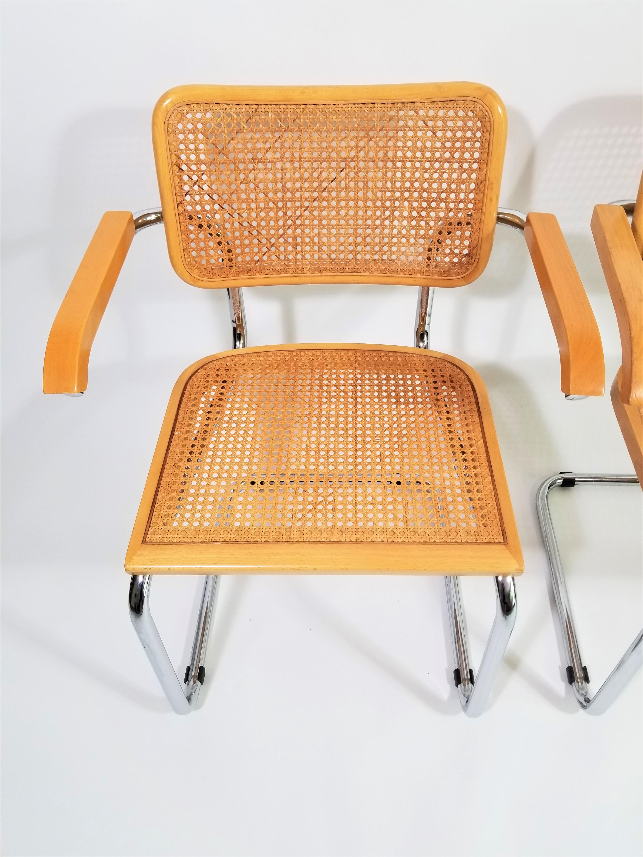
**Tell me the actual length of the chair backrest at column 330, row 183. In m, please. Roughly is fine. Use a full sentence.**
The length of the chair backrest at column 330, row 183 is about 0.46 m.

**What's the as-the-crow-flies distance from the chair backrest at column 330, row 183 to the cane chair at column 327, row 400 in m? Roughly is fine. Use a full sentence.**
In the real scene, the chair backrest at column 330, row 183 and the cane chair at column 327, row 400 are separated by 0.30 m, point to point.

